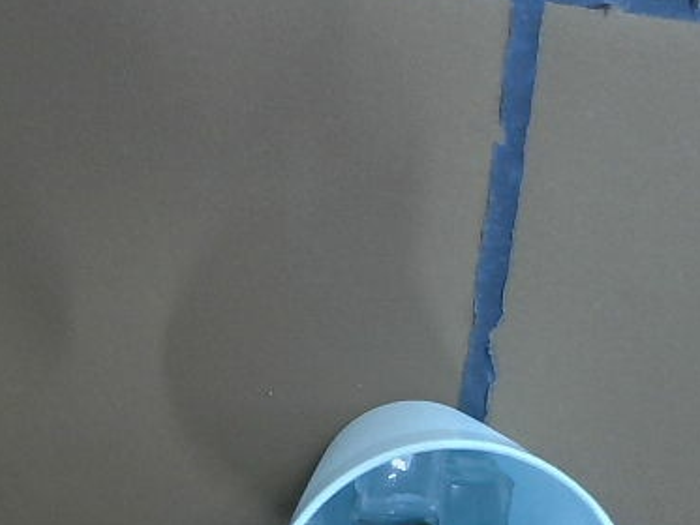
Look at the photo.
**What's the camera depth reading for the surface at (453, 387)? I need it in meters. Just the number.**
0.254

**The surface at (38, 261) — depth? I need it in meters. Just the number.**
0.247

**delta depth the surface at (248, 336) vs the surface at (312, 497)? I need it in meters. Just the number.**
0.070

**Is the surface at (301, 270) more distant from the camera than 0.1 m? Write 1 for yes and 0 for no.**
1

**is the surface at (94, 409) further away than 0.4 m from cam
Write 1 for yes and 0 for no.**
0

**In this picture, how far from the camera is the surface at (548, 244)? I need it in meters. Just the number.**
0.252

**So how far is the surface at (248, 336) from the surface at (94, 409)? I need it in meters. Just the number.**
0.048

